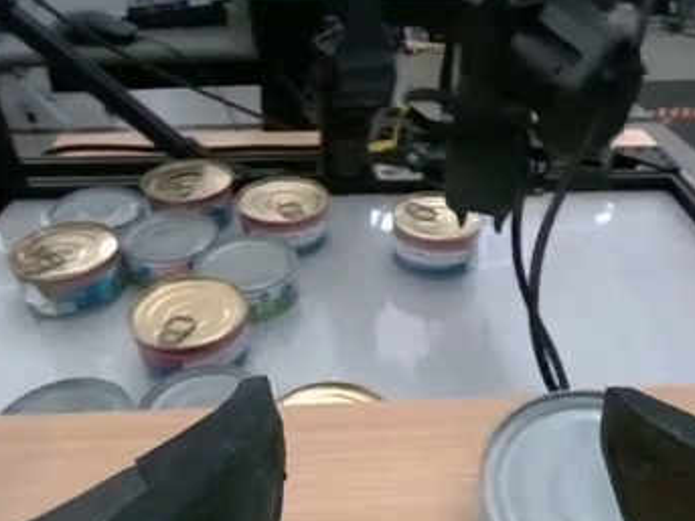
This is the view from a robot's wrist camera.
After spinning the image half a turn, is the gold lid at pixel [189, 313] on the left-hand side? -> no
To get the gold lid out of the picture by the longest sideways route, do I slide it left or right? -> right
